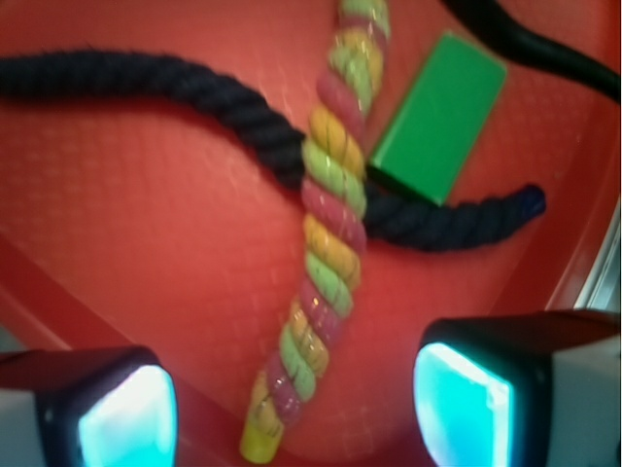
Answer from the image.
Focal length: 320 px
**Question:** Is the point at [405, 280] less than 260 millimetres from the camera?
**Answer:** Yes

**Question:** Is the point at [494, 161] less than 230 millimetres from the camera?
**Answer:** Yes

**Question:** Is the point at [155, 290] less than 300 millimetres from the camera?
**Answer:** Yes

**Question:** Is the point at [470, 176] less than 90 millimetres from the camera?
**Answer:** No

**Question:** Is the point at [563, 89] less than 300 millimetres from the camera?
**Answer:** Yes

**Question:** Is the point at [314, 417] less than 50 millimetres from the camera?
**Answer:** No

